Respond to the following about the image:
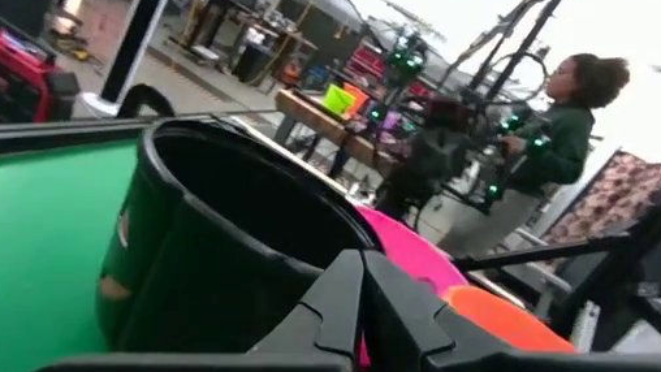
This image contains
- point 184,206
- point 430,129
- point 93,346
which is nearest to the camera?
point 184,206

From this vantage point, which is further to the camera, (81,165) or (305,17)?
(305,17)

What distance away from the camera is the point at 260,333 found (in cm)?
22.1

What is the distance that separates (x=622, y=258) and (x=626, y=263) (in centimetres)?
1.0

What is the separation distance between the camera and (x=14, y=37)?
1996 millimetres

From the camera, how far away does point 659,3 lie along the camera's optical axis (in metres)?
3.974

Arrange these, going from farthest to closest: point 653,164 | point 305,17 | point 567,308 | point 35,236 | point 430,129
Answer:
point 305,17 → point 653,164 → point 567,308 → point 430,129 → point 35,236

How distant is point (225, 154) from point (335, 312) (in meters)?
0.294

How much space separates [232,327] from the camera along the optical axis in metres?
0.218

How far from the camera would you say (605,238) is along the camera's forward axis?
0.693 metres

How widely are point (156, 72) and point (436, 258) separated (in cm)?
458.1

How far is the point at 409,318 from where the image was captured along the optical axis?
69 mm

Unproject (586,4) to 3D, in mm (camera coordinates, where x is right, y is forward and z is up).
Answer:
(2547, 4241, 1807)

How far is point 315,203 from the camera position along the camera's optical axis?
359 millimetres

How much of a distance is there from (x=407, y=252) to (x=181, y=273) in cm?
28.7

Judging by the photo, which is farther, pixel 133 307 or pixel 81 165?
pixel 81 165

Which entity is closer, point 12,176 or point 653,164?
point 12,176

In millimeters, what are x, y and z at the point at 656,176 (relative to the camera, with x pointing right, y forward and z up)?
(2970, 3835, 87)

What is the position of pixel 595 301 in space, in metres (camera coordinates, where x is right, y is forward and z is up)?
(0.451, 0.711, -0.196)

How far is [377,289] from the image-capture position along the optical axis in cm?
8.3

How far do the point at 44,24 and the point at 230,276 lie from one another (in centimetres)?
428.0

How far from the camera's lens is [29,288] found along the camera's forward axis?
10.99 inches

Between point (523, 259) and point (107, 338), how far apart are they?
0.665 metres
